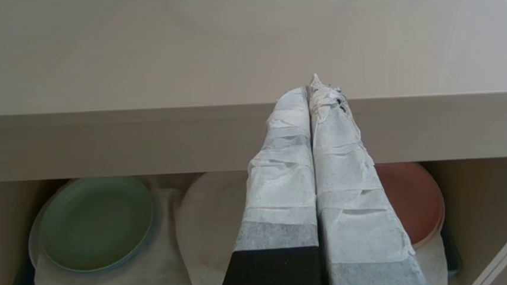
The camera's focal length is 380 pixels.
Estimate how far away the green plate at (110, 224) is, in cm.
69.2
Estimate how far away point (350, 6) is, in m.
0.42
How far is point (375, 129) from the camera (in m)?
0.34
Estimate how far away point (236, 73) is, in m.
0.34
